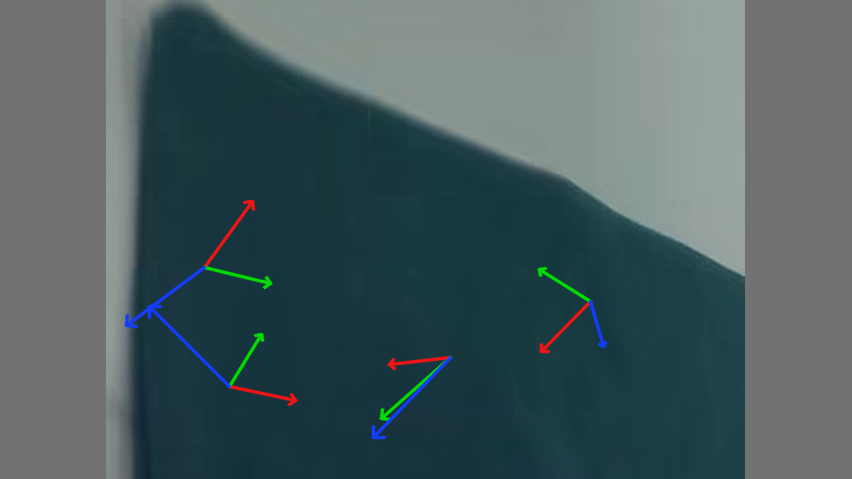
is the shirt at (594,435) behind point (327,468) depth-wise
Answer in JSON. {"value": true}
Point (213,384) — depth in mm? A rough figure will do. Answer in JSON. {"value_mm": 352}
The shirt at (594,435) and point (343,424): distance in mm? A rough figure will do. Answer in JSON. {"value_mm": 102}
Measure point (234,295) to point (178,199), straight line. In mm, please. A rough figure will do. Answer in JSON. {"value_mm": 36}
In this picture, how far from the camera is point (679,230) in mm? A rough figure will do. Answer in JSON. {"value_mm": 565}
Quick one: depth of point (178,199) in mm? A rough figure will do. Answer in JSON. {"value_mm": 395}
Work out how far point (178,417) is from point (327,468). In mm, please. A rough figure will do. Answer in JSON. {"value_mm": 43}
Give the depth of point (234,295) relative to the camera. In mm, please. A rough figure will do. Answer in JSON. {"value_mm": 380}
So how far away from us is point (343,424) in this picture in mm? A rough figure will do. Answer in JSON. {"value_mm": 370}
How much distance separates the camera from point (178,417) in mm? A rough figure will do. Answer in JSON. {"value_mm": 337}
